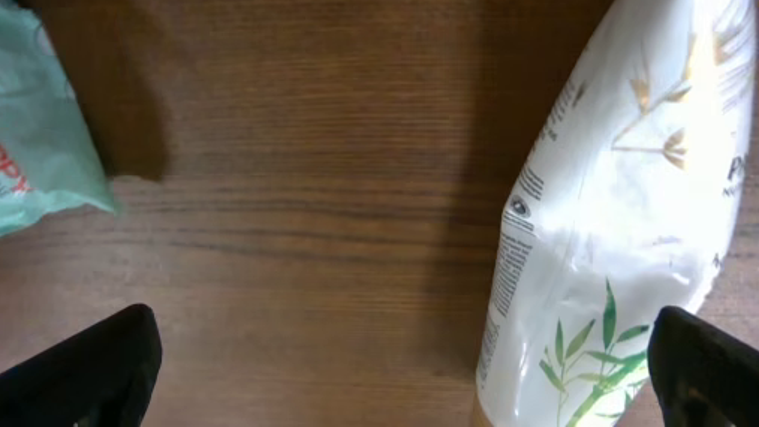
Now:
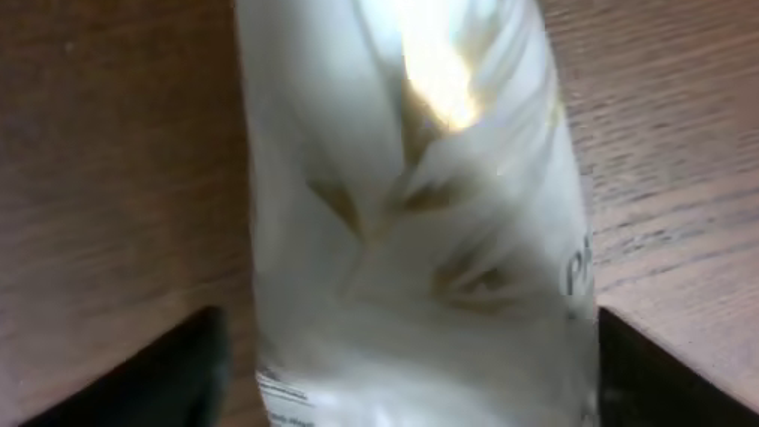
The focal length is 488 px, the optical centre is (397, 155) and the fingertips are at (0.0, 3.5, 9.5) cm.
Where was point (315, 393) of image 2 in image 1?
[551, 209]
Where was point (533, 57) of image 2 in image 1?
[748, 49]
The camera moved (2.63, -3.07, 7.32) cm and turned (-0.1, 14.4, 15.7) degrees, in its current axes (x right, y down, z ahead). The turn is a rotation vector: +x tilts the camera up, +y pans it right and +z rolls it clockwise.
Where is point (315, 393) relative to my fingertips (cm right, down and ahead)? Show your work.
In image 1: (551, 209)
Lens distortion: small
Corrected for the turn = (551, 209) rotated by (0.1, -14.4, -15.7) degrees = (433, 180)
Shift in y = 180 - 393 = -213 px
Pixels from centre = 180 - 155 = 25 px
Depth = (focal length · move down - pixels from centre · move ahead) / shift = (488 · (-3.07) - 25 · 7.32) / (-213) = (-1498.16 - 183) / (-213) = -1681.16 / (-213) = 7.9 cm
Right of the camera = (x - centre x) · depth / focal length = (315 - 397) · 7.9 / 488 = -1.3 cm
Down from the camera = (y - centre y) · depth / focal length = (393 - 155) · 7.9 / 488 = 3.9 cm
Offset = (right, down, depth) - fingertips = (-1.3, 3.9, 7.9) - (0.0, 3.5, 9.5) = (-1.3, 0.4, -1.6) cm
Would the fingertips close on that exact spot? yes
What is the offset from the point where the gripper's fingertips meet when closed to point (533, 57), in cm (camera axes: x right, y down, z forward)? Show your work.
In image 1: (748, 49)
Lens distortion: too large to triangulate
Depth ≈ 9.6 cm
Right of the camera = (x - centre x) · depth / focal length = (533 - 397) · 9.6 / 488 = 2.7 cm
Down from the camera = (y - centre y) · depth / focal length = (57 - 155) · 9.6 / 488 = -1.9 cm
Offset = (right, down, depth) - fingertips = (2.7, -1.9, 9.6) - (0.0, 3.5, 9.5) = (2.7, -5.4, 0.1) cm
Would the fingertips close on that exact spot? no
